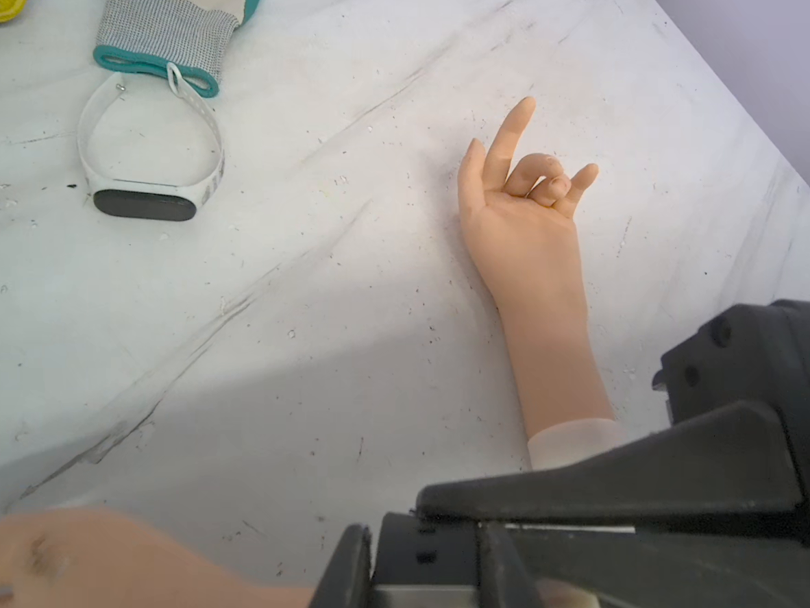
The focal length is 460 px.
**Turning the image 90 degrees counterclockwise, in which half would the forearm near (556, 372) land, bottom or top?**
Top

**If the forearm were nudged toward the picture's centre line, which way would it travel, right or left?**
Left

